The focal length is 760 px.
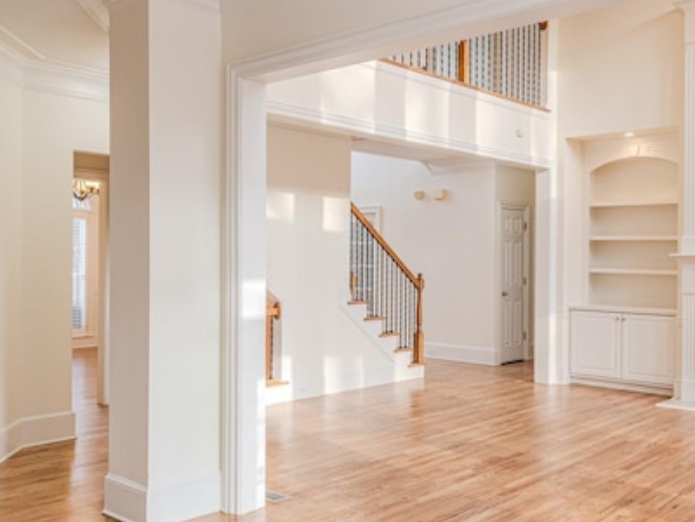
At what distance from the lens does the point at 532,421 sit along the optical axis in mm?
6311

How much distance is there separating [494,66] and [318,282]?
9.85 feet

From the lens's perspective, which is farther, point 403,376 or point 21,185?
point 403,376

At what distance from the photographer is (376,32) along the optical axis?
329 centimetres

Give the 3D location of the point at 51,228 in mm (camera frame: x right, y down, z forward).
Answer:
(-2051, -223, 5269)

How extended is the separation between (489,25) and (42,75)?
3365 millimetres

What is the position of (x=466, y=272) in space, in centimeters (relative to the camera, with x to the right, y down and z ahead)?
(152, 14, 973)

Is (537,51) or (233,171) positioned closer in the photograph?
(233,171)

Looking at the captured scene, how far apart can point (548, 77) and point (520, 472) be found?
514 cm

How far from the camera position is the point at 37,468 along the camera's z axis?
15.3ft

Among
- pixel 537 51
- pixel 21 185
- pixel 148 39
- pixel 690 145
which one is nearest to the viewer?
pixel 148 39

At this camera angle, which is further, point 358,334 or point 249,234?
point 358,334

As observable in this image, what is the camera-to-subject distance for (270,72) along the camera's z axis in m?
3.76

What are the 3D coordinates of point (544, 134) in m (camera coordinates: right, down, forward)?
(2.17, -1.39, 8.41)

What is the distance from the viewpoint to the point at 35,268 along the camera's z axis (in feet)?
17.0

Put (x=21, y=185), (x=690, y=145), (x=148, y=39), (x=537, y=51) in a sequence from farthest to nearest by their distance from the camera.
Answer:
(x=537, y=51)
(x=690, y=145)
(x=21, y=185)
(x=148, y=39)

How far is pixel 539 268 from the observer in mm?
8525

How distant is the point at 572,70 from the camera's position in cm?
837

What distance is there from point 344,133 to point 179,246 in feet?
10.3

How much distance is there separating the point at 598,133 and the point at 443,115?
6.34 ft

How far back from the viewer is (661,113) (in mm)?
7648

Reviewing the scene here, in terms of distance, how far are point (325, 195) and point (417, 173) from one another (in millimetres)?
2916

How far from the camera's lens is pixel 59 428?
5381 millimetres
